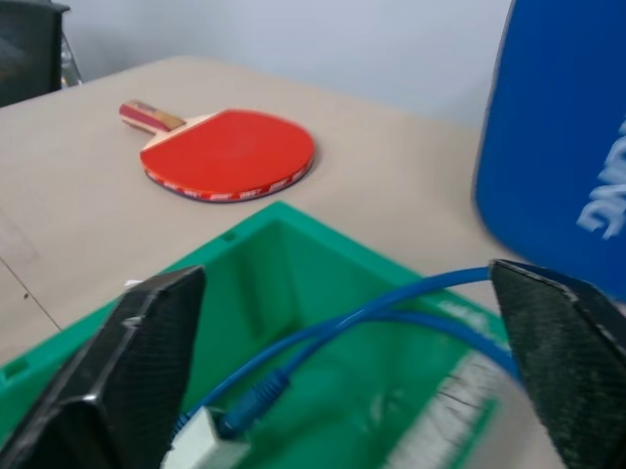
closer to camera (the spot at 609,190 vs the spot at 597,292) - the spot at 597,292
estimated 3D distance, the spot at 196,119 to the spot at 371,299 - 361 mm
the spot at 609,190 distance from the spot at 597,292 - 167 mm
